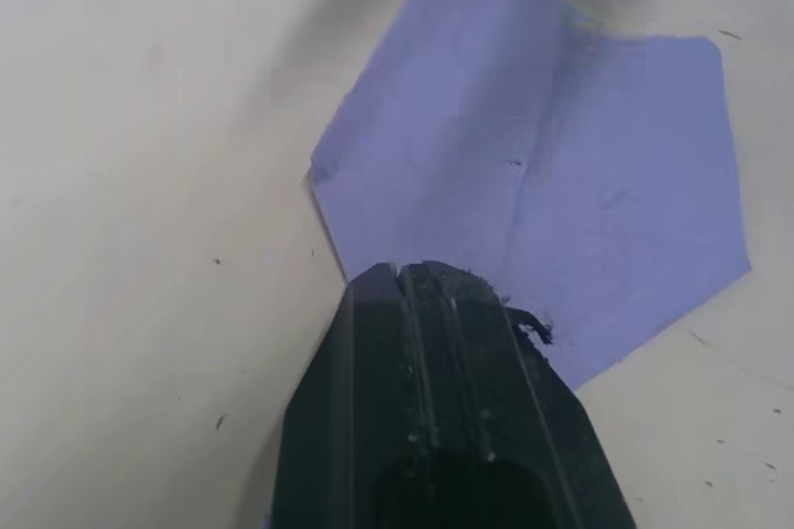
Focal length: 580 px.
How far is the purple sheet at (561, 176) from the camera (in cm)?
11.3
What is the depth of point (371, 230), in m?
0.103
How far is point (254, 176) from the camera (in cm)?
11.2
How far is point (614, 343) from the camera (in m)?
0.100
